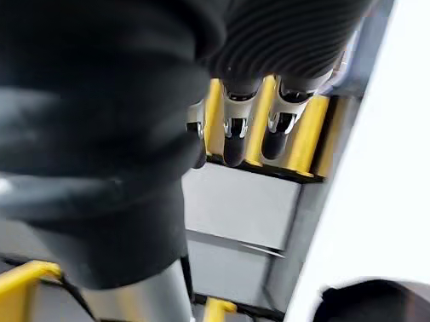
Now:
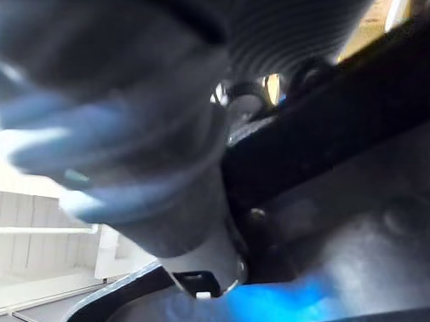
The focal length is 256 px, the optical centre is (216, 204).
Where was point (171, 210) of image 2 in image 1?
moved
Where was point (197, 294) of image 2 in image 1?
on the gripper
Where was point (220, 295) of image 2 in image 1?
on the gripper
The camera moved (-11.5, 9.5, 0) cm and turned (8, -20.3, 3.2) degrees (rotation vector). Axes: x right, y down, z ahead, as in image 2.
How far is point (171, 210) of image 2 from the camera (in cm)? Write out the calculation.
In image 1: it moved, so can't triangulate
Depth by eye ≈ 7.2 cm
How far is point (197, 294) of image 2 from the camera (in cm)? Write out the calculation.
In image 1: it moves with the camera, so can't triangulate
Depth by eye ≈ 11.3 cm
